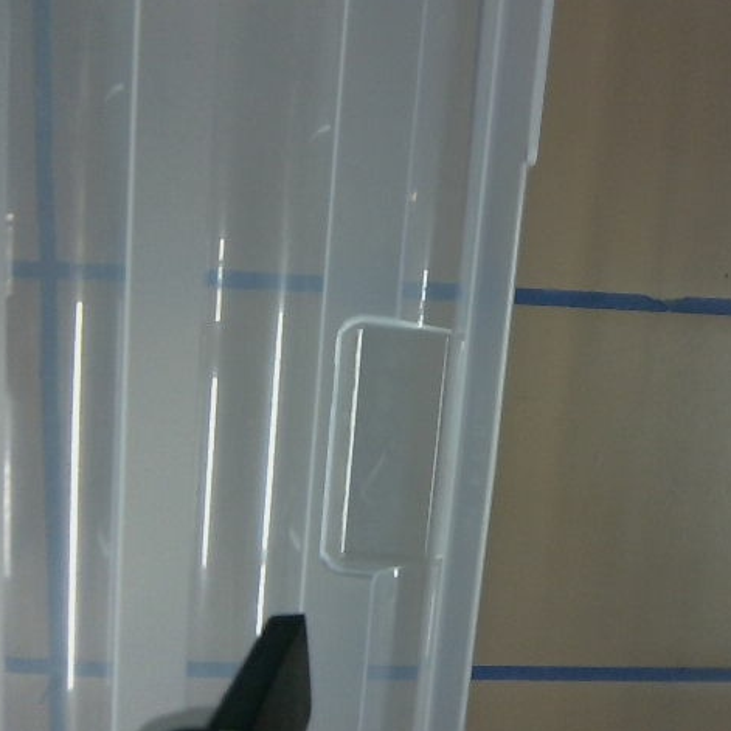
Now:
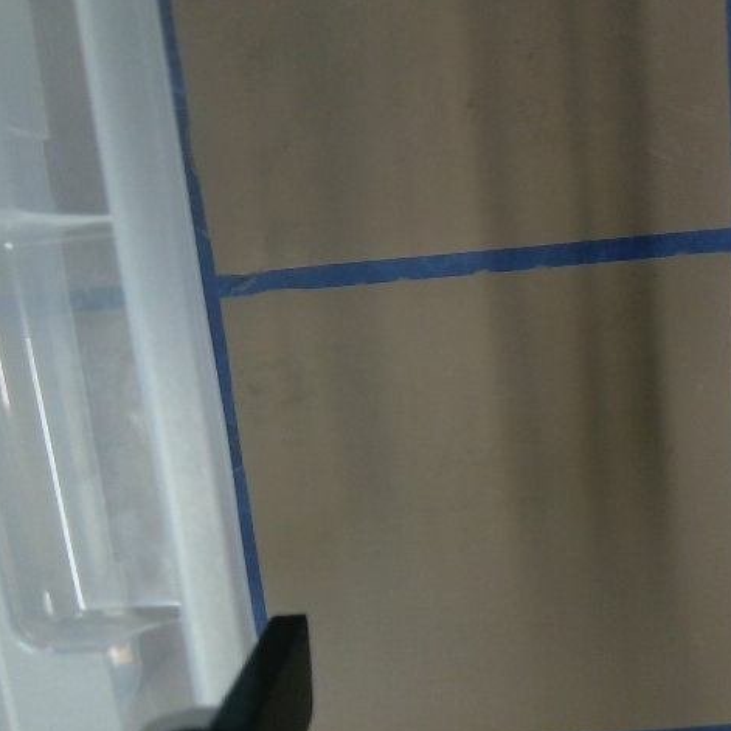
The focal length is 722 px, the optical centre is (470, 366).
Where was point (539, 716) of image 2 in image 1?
hidden
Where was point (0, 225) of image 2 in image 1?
out of view
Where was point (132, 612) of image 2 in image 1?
out of view
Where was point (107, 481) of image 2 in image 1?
out of view
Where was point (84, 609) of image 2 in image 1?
out of view
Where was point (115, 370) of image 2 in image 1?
out of view
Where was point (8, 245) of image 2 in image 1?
out of view
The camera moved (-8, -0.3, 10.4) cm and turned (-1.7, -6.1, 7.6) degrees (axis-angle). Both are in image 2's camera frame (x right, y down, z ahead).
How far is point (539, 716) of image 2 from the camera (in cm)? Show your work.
Match in image 1: hidden, so can't triangulate
Depth by eye ≈ 35.6 cm
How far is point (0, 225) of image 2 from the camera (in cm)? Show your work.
Match in image 1: out of view, so can't triangulate
Depth by eye ≈ 31.4 cm
